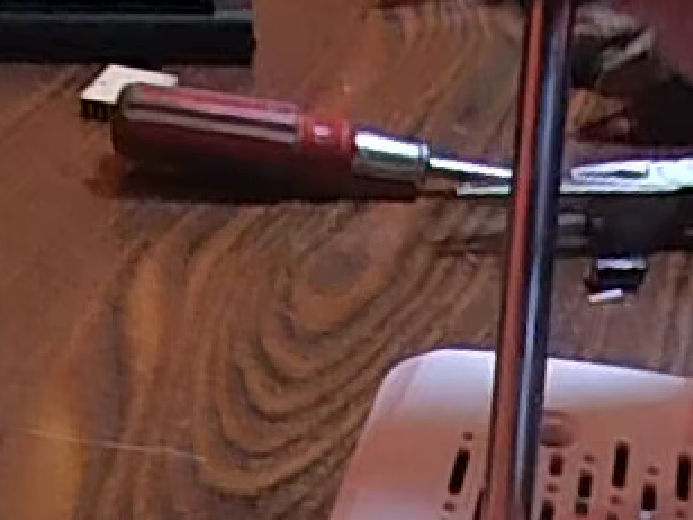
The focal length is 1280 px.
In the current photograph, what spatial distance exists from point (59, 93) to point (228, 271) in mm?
109

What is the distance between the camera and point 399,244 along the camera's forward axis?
338 mm

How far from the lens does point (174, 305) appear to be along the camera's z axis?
30.4cm

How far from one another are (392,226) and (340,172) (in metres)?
0.02

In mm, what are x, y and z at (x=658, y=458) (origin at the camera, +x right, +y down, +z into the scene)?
(52, 33, 219)

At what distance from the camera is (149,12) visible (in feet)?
1.37

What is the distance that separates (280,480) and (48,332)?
0.07 metres

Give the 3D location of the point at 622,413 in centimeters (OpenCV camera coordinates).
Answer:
(4.8, 2.7, 22.8)

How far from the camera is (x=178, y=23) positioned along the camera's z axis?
419 millimetres

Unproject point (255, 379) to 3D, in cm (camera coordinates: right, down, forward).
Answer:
(-2.0, 2.6, 28.3)

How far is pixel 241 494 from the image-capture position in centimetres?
25.2

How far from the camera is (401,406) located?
0.772 feet

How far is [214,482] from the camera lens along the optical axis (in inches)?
10.00

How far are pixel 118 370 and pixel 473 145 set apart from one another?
0.554 feet

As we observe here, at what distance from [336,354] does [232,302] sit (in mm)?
30

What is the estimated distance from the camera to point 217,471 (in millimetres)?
257

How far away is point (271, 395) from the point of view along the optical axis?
280mm
